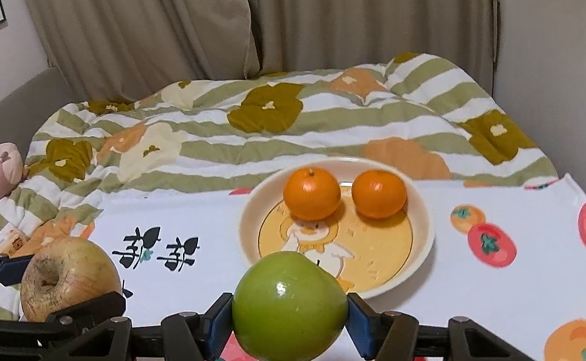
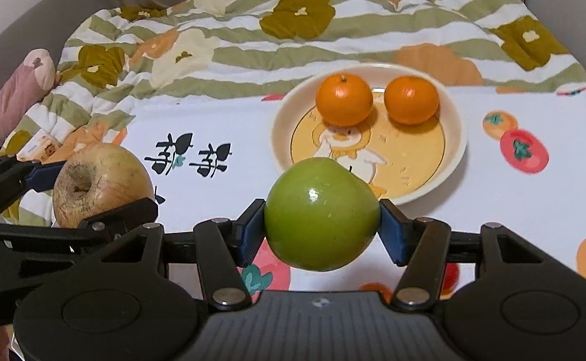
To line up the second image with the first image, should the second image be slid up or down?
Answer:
down
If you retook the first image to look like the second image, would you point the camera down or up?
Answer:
down
